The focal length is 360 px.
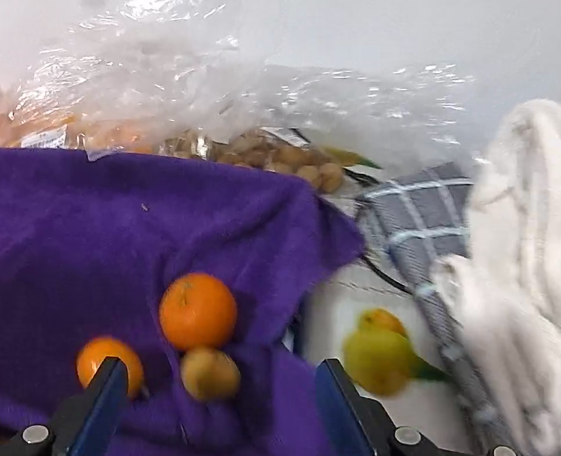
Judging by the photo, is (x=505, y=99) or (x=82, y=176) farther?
(x=505, y=99)

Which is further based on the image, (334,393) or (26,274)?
(26,274)

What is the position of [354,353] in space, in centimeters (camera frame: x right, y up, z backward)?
(4.7, -7.4, -20.4)

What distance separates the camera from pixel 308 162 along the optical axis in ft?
0.999

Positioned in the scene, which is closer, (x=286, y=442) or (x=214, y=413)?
(x=286, y=442)

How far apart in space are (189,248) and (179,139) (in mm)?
102

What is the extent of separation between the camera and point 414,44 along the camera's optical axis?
31.8 centimetres

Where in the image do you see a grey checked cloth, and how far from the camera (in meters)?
(417,215), 0.252 meters

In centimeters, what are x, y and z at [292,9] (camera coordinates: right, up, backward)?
(2.0, 20.9, -29.6)

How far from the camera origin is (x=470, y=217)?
253mm

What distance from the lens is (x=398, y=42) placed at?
0.317m

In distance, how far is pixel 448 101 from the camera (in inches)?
9.94

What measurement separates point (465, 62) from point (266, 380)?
37.0 centimetres

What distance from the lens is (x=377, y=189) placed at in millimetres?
271

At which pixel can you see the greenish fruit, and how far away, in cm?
(211,372), 15.3 cm

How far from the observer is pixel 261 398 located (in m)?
0.159

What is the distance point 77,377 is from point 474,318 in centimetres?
22.4

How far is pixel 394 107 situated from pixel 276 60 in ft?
0.435

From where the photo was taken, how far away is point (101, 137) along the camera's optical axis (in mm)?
270

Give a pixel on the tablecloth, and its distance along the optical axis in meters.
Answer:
(382, 354), 0.206 meters
